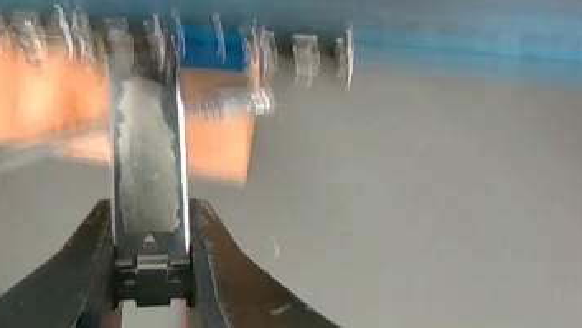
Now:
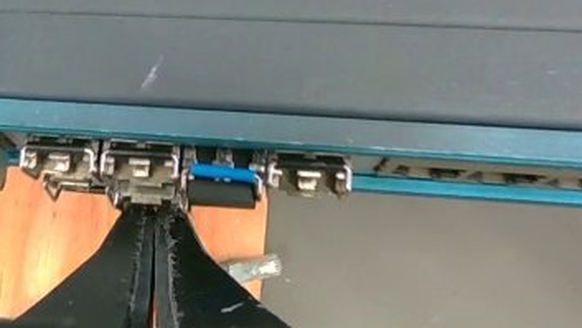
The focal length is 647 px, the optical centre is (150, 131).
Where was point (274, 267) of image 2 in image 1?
[269, 103]
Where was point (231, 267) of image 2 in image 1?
[227, 99]
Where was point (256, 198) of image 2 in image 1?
[245, 61]
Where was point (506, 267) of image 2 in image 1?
[504, 104]
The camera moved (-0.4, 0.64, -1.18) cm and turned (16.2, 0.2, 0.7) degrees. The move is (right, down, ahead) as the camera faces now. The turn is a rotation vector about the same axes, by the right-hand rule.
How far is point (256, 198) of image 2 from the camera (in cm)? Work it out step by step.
Same point in image 1: (245, 61)
Lens distortion: small
Without the rotation = (245, 61) rotated by (-16.2, -0.2, -0.7) degrees = (244, 244)
Parallax in y = 244 - 198 = 46 px
Pixels from centre = 244 - 131 = 113 px
Depth = (focal length * move down - pixels from centre * move ahead) / parallax = (647 * 0.64 - 113 * (-1.18)) / 46 = (414.08 - (-133.34)) / 46 = 547.42 / 46 = 11.9 cm
